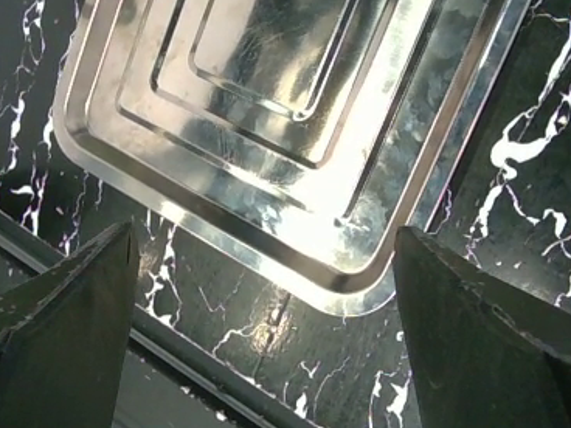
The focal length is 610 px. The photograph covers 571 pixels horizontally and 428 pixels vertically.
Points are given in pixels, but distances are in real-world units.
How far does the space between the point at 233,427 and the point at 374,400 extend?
91mm

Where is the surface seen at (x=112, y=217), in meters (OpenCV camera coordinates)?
(-0.114, 0.002, 0.399)

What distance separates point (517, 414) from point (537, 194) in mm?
231

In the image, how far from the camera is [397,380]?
32.5 cm

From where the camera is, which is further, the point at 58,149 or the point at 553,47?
the point at 58,149

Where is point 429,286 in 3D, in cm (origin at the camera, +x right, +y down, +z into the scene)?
(2.7, 1.4, 11.8)

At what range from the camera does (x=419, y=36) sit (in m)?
0.303

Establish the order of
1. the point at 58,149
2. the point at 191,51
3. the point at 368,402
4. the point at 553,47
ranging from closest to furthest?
1. the point at 553,47
2. the point at 368,402
3. the point at 191,51
4. the point at 58,149

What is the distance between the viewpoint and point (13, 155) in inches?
17.14

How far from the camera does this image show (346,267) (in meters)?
0.330

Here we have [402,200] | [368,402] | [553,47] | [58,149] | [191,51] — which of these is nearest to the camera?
[553,47]

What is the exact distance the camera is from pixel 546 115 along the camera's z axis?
0.929ft

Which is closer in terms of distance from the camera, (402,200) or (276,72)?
(402,200)

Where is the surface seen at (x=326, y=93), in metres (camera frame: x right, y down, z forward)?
(0.022, -0.066, 0.327)

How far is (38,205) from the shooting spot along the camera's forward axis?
0.427 metres

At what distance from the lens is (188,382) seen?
0.383m

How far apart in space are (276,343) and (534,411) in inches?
11.32

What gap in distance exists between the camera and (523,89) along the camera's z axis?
286mm

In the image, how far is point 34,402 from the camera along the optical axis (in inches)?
3.40

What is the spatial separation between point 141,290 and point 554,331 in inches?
13.20

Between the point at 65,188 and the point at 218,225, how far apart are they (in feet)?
0.422

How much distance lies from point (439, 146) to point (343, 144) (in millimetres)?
51
